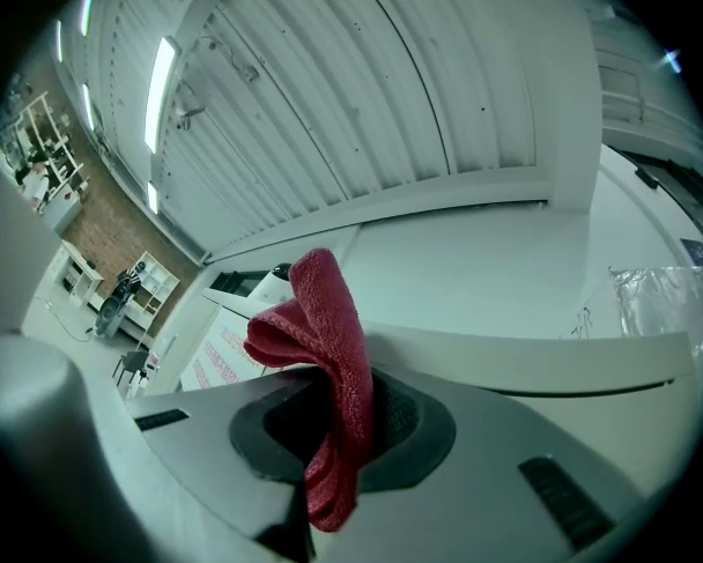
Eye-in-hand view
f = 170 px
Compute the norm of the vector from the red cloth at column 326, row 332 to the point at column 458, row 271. My estimate is 71.6 centimeters.
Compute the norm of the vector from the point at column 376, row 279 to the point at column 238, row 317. My estimate is 66.5 centimeters.
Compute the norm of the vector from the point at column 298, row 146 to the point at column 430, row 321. My estimate is 132.8 centimeters.
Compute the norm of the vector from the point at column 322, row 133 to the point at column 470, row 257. My estimate is 110.1 centimeters.
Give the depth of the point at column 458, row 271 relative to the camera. Its depth is about 63.6 centimeters.
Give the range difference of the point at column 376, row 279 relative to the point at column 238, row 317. Roughly 59.5 centimeters farther from the camera.
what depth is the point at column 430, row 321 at I'd estimate 58.6 centimeters.
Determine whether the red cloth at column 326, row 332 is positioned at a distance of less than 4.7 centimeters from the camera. no
